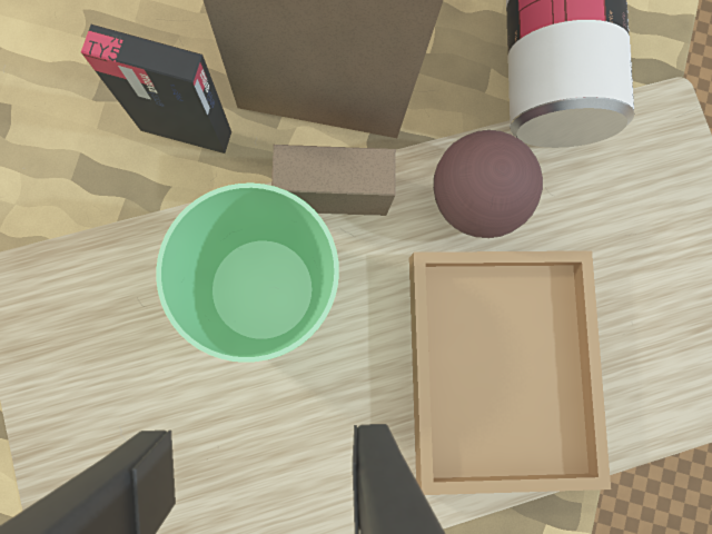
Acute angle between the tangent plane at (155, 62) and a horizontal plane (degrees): 0 degrees
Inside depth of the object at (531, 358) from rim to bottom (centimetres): 1.4 cm
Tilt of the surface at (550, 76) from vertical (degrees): 51 degrees
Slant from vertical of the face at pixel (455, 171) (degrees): 41 degrees
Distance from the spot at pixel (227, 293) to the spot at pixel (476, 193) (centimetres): 16.8 cm
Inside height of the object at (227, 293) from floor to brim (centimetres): 7.9 cm
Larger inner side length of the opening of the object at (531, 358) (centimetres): 13.2 cm
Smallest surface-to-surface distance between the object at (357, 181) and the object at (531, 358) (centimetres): 3.2 cm
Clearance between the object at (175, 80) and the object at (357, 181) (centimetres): 3.8 cm
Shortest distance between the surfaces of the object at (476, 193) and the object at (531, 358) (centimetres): 0.9 cm
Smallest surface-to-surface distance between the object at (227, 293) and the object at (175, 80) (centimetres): 4.8 cm
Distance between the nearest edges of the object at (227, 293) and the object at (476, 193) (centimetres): 7.7 cm
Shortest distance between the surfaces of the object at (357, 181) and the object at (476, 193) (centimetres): 2.6 cm
